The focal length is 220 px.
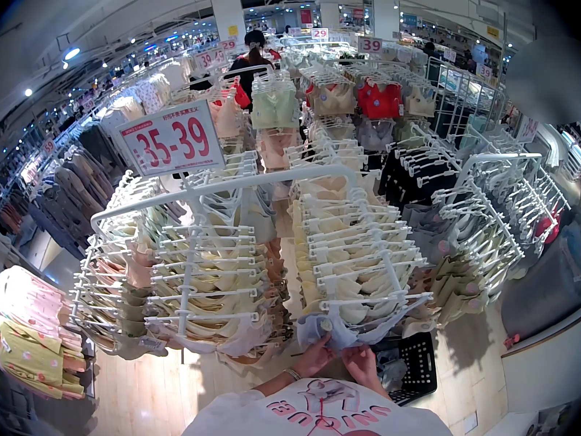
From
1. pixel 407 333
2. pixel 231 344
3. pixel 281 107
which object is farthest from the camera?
pixel 281 107

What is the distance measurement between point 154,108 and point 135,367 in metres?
3.791

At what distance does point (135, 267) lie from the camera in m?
0.572

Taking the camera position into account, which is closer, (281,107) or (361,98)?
(281,107)

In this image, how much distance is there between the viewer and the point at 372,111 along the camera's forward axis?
53.84 inches

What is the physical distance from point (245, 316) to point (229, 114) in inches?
48.65

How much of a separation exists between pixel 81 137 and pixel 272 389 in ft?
10.818

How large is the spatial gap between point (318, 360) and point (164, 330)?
1.316 ft

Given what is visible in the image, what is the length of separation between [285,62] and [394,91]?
137.3 cm

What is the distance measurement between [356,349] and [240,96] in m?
1.668

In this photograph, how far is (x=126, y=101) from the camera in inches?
84.49

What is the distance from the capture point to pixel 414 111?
140.2 cm

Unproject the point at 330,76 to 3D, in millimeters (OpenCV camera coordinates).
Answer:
(278, -969, 1290)

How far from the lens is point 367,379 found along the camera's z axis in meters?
0.463

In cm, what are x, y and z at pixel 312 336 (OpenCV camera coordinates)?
(6.1, 31.2, 53.3)

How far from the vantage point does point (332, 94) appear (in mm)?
1309

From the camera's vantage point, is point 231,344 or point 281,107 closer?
point 231,344

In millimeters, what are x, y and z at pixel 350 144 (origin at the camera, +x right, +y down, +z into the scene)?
(222, -272, 773)

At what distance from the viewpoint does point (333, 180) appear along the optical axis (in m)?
0.812

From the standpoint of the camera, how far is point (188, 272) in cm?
41.9

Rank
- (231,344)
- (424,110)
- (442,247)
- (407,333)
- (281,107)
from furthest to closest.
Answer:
(424,110) > (281,107) > (407,333) > (442,247) > (231,344)

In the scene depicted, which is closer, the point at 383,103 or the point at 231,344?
the point at 231,344

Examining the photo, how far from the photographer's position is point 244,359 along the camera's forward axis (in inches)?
29.65
